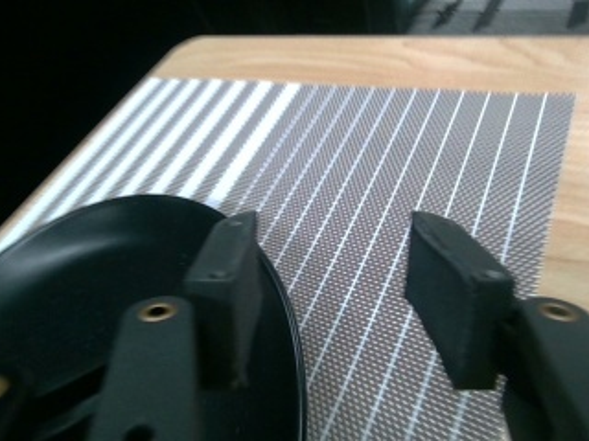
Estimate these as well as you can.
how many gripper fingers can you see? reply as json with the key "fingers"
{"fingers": 2}
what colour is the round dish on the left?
the round dish is black.
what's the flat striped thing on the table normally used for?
protecting the table under dishes
At what distance from the camera does the mat at pixel (391, 166) appear?
About 7.7 in
What's the camera depth reading for the spot at (186, 305)?
About 2.8 in
